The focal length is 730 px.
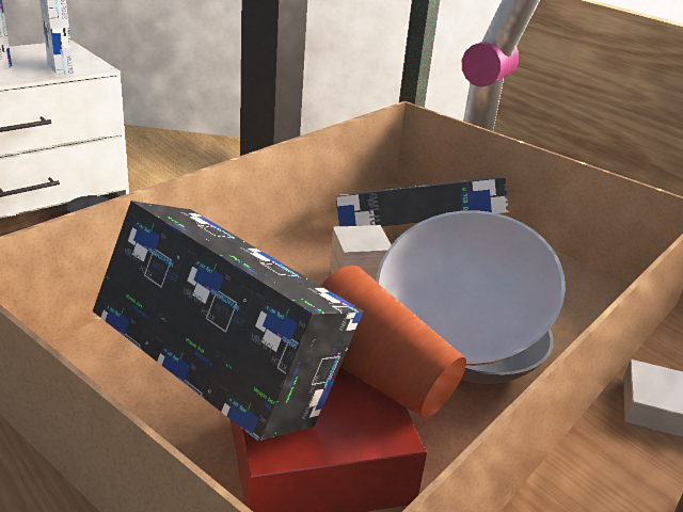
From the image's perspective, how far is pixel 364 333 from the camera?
53.5 centimetres

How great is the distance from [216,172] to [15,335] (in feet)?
0.958

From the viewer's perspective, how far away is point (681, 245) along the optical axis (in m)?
0.687

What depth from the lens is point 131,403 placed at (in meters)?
0.600

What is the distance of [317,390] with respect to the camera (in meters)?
0.498

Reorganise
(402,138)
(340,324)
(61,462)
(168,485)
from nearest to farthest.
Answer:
(168,485) → (340,324) → (61,462) → (402,138)

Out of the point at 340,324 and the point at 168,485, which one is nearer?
the point at 168,485

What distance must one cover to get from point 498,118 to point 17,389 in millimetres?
905

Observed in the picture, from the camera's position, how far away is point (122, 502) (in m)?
0.477

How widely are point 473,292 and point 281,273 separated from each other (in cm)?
23.4

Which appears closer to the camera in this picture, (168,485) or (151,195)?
(168,485)

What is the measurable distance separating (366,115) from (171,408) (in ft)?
1.496

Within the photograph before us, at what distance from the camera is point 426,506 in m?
0.396

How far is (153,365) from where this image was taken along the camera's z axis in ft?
2.109

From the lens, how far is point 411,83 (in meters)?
2.692

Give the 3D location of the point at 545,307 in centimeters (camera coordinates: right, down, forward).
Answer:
(17.8, 4.5, 62.9)

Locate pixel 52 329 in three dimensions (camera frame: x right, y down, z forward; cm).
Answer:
(-26.0, 6.6, 65.6)
